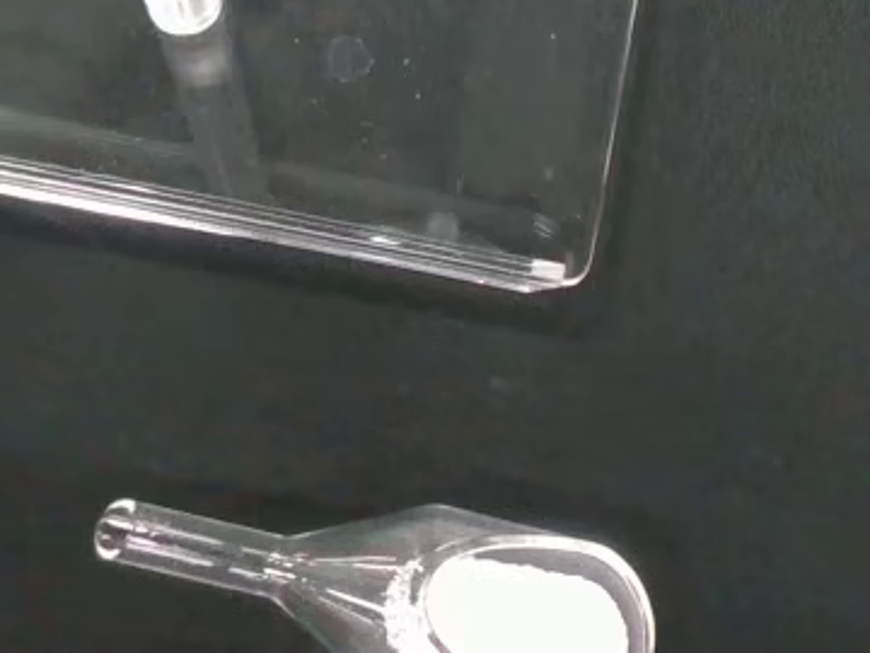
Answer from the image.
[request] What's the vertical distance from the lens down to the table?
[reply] 11.8 inches
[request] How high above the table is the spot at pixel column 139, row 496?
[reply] 0.0 inches
